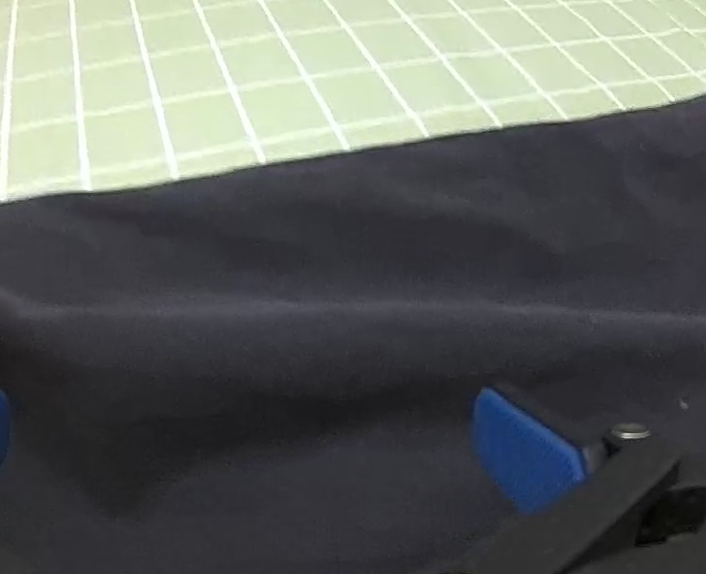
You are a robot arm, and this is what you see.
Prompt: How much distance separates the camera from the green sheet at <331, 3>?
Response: approx. 409 mm

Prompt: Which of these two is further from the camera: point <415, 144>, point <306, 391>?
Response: point <415, 144>

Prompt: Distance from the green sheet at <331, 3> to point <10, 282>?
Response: approx. 277 mm

